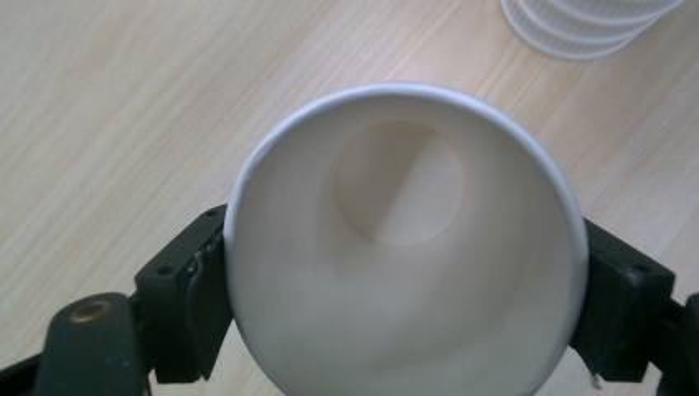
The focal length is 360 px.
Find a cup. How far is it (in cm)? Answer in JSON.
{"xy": [421, 287], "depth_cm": 11.7}
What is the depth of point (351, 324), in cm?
10.2
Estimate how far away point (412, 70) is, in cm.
19.2
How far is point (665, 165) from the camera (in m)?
0.178
